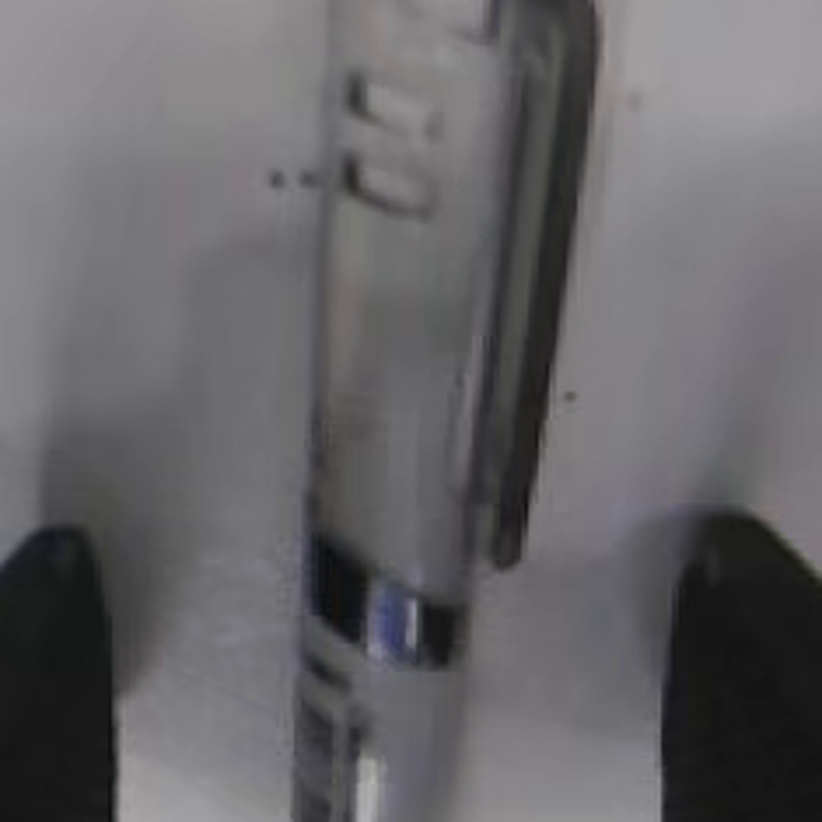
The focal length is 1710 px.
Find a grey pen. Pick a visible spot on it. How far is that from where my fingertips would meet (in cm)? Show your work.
Where the fingertips would meet: at (379, 573), depth ≈ 12.1 cm
Grey pen: at (463, 61), depth ≈ 9.4 cm
Forward = object depth − fingertip depth = 9.4 − 12.1 = -2.7 cm
Right of the fingertips ≈ 0.5 cm
Down from the fingertips ≈ -3.4 cm
Straight-line distance = √(forward² + right² + down²) = √((-2.7)² + 0.5² + (-3.4)²) = 4.4 cm
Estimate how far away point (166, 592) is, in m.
0.121
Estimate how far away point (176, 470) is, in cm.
11.7
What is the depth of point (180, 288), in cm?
11.1
